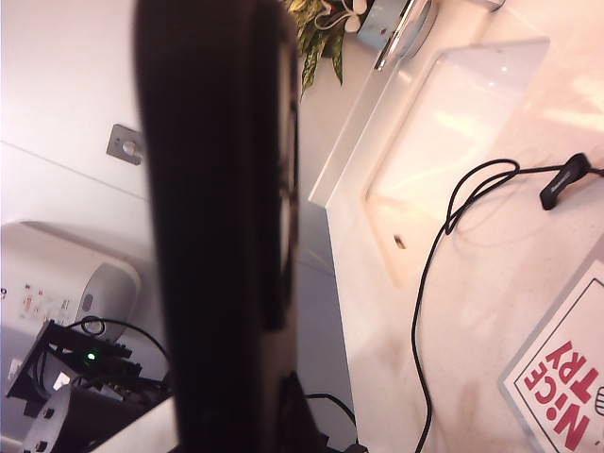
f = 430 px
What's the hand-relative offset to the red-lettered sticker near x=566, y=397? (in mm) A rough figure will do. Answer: 137 mm right, 105 mm down and 79 mm forward from the fingertips.
